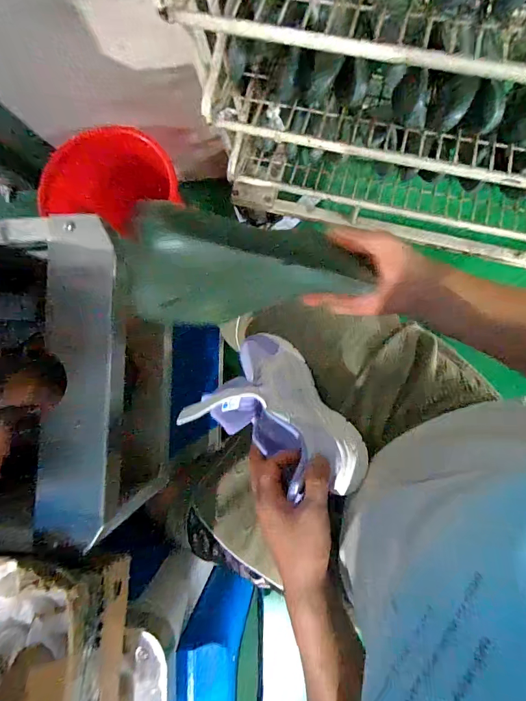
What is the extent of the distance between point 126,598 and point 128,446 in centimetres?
18.1

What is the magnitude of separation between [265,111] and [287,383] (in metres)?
0.524

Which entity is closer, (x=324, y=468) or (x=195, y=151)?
(x=324, y=468)

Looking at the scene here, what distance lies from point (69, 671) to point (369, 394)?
0.431 meters

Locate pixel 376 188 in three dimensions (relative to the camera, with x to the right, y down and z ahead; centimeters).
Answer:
(26.7, -38.1, 85.5)

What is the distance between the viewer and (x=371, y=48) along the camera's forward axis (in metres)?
0.446

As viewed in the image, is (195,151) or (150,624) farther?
(195,151)

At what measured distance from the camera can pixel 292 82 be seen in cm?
62.5

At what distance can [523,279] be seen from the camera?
1.134m

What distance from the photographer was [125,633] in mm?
434

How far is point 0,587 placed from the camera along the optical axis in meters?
0.435

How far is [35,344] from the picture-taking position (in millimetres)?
494

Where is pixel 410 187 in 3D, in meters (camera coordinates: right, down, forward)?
(0.340, -0.376, 0.837)

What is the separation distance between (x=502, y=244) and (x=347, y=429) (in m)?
0.707

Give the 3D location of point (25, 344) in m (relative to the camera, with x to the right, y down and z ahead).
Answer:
(-0.315, -0.007, 0.482)

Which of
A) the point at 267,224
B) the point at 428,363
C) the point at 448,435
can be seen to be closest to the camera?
the point at 448,435

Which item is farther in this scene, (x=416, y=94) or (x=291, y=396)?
(x=416, y=94)

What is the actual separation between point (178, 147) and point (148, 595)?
3.439ft

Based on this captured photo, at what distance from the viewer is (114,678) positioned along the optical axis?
1.336 feet

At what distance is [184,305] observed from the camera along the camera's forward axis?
1.995 feet

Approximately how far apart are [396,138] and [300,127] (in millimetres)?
180

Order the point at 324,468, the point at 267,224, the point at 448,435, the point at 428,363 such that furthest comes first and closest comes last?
the point at 267,224, the point at 428,363, the point at 448,435, the point at 324,468

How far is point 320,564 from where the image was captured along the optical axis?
0.364 metres
